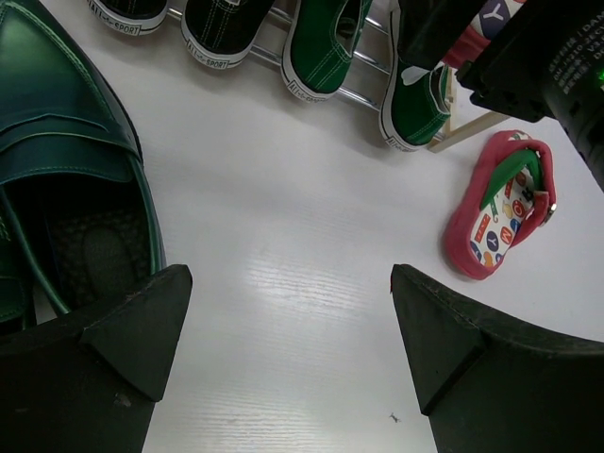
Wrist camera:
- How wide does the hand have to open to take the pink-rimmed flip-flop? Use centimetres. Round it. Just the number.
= 10
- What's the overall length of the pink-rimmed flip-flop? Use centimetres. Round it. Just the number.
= 20
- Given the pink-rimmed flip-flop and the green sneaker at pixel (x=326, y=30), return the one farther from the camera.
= pink-rimmed flip-flop
